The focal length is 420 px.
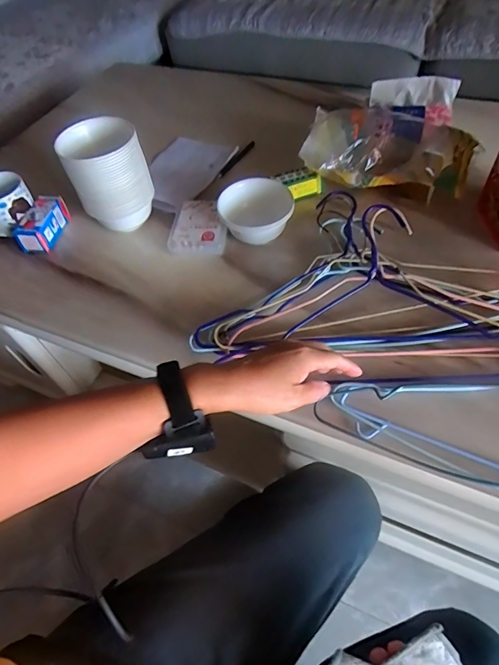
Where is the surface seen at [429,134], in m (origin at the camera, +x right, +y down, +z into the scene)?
(0.296, -0.326, 0.693)

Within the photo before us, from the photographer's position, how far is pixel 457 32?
122.7cm

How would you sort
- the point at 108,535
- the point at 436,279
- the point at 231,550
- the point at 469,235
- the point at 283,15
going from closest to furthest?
the point at 231,550, the point at 436,279, the point at 469,235, the point at 108,535, the point at 283,15

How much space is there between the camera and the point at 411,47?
125.4 cm

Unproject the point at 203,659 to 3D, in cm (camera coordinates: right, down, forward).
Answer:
(-4.0, 28.5, 36.7)

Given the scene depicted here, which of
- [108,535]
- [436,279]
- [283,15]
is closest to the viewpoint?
[436,279]

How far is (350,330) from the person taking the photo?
0.550 m

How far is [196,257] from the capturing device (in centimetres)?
64.9

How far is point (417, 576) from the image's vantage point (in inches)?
31.19

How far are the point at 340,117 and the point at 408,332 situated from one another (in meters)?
0.397

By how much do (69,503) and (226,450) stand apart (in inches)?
14.16

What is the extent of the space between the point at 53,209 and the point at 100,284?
16.1cm

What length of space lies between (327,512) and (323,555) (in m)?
0.041

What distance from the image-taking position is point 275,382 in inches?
15.04

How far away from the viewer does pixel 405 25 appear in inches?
49.76

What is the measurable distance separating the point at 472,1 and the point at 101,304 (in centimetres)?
154.9

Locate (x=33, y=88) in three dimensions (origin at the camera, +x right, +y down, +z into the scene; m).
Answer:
(-0.594, -0.672, 1.158)

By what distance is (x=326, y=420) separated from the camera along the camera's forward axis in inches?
18.57

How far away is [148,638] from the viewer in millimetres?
372

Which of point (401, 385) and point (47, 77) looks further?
point (47, 77)

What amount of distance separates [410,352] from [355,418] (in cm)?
11.2

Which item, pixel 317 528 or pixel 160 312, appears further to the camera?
pixel 160 312
